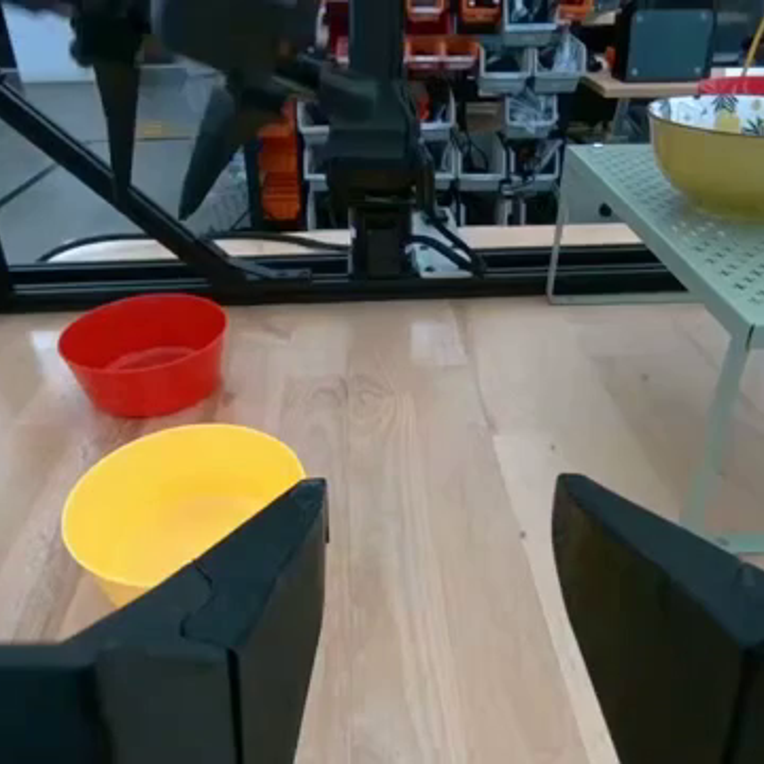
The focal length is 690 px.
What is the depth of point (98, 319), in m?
0.52
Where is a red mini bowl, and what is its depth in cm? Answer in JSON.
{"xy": [141, 349], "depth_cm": 53.8}
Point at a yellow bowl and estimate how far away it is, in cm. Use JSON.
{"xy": [168, 495], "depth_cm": 39.3}
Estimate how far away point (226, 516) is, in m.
0.39
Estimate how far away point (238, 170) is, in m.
2.65
